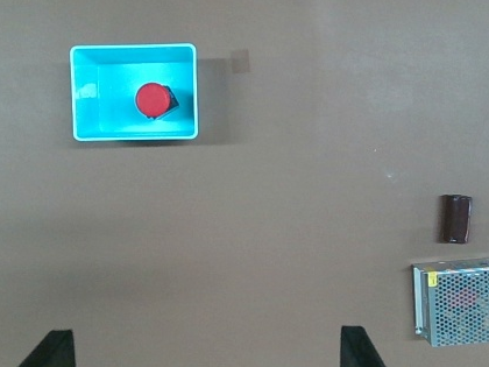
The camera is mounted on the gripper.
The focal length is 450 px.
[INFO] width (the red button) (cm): 3.9
